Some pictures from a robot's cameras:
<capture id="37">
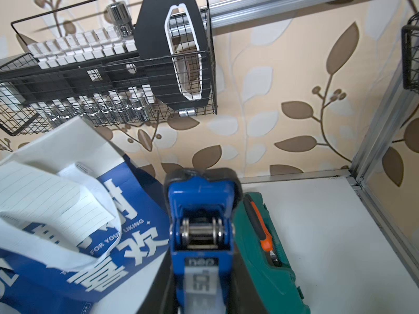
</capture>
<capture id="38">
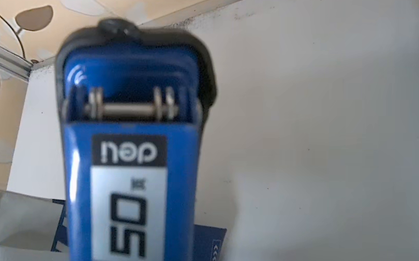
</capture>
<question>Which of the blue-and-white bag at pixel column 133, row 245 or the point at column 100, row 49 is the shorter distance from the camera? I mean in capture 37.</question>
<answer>point at column 100, row 49</answer>
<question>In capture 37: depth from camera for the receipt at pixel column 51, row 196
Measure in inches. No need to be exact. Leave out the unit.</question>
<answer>9</answer>
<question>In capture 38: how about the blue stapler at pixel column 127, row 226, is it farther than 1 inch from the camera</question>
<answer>yes</answer>
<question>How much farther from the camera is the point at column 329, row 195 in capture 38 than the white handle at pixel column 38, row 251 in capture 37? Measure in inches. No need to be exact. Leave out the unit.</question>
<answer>6</answer>
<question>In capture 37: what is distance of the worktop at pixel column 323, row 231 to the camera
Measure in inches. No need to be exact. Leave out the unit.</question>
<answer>17</answer>
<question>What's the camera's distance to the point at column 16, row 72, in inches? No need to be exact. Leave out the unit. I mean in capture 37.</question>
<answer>9</answer>
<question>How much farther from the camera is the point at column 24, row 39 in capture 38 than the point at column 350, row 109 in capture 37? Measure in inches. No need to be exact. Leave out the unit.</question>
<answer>7</answer>
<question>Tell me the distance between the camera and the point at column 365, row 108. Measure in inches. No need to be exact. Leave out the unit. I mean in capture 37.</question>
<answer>17</answer>
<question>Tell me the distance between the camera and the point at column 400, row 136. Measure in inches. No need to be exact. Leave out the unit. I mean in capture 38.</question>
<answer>14</answer>
